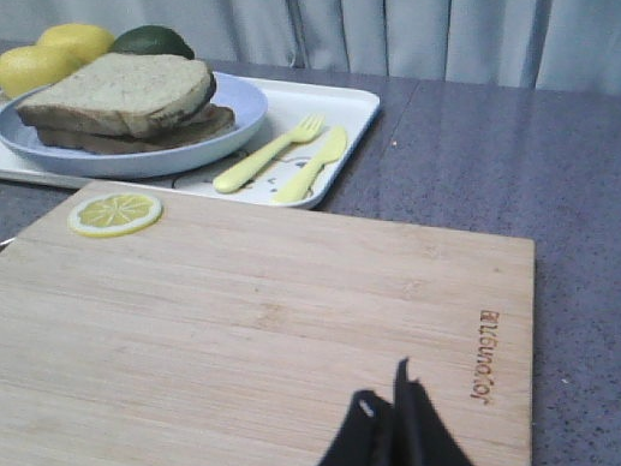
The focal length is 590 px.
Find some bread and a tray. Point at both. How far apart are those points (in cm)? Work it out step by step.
Bread: at (123, 95), depth ≈ 48.3 cm
Tray: at (347, 107), depth ≈ 63.1 cm
Difference across the image ≈ 17.7 cm
Depth difference = 63.1 − 48.3 = 14.8 cm
Distance = √(difference across the image² + depth difference²) = √(17.7² + 14.8²) = 23.1 cm
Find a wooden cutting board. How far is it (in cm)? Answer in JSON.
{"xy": [184, 357], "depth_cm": 29.8}
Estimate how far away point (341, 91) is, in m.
0.646
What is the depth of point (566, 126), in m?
0.616
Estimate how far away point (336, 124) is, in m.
0.593
